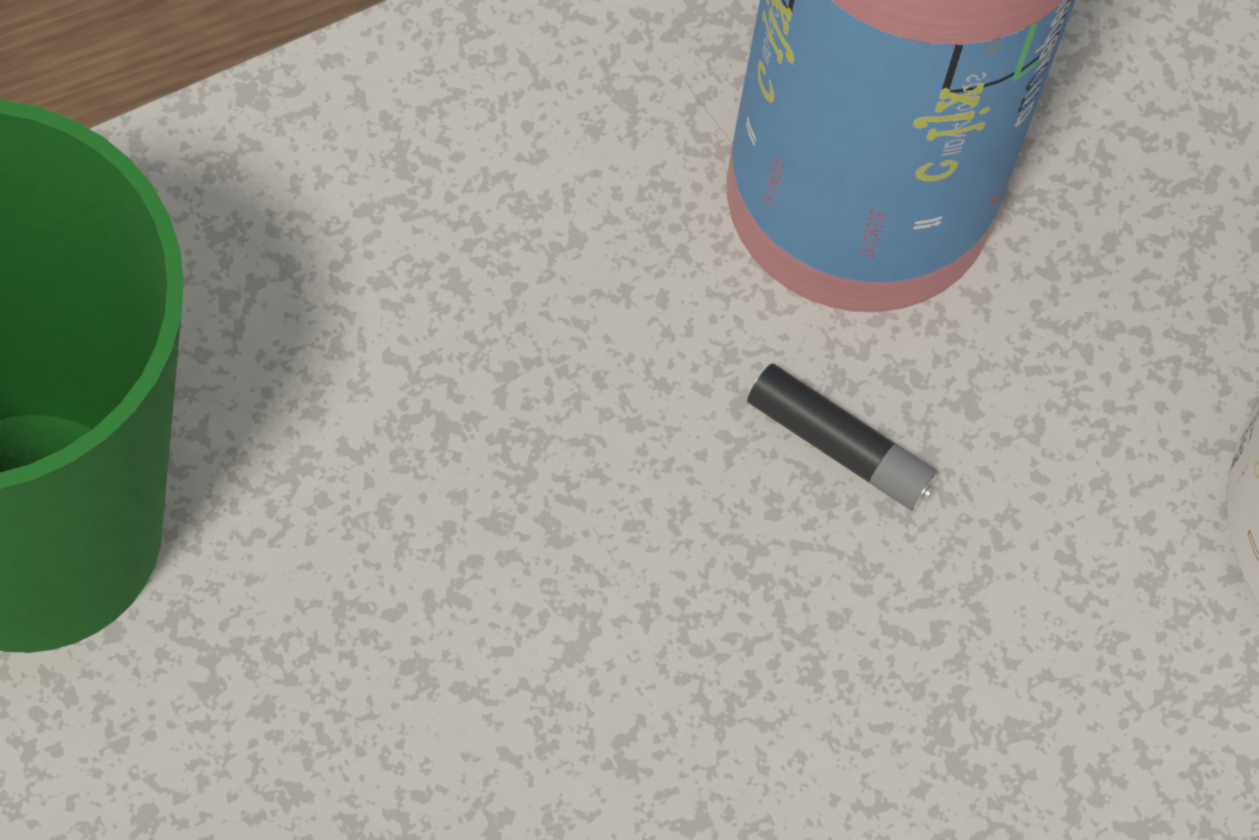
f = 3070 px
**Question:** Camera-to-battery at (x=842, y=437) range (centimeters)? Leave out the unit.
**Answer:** 66.7

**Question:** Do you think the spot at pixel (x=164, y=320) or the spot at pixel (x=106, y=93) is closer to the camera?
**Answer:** spot at pixel (x=164, y=320)

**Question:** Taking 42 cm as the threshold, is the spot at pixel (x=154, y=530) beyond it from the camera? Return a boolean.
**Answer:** true

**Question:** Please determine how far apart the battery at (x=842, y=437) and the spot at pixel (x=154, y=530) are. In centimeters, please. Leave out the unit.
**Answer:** 14.9

